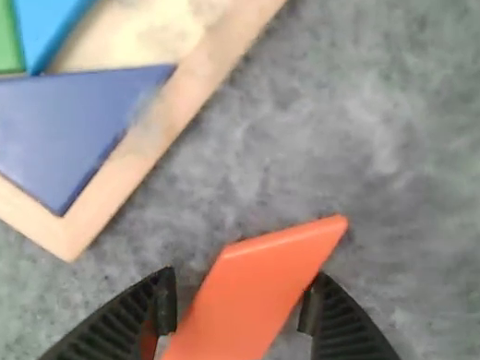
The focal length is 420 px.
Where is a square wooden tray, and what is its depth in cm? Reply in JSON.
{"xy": [139, 167], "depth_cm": 11.3}
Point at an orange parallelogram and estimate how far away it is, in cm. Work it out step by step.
Position in the image: (260, 281)
Endpoints: (207, 274), (283, 324)
Apparent span = sqrt((283 - 207)**2 + (324 - 274)**2) = 91 px
Real span ~ 2.8 cm
Depth = focal length * real span / apparent span = 420 * 2.8 / 91 = 12.9 cm
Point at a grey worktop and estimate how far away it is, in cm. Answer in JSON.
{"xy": [385, 134], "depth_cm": 11.7}
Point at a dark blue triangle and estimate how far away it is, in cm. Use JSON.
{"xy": [34, 125], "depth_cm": 11.0}
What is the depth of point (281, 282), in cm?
12.2
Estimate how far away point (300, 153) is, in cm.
11.8
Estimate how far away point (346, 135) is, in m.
0.117
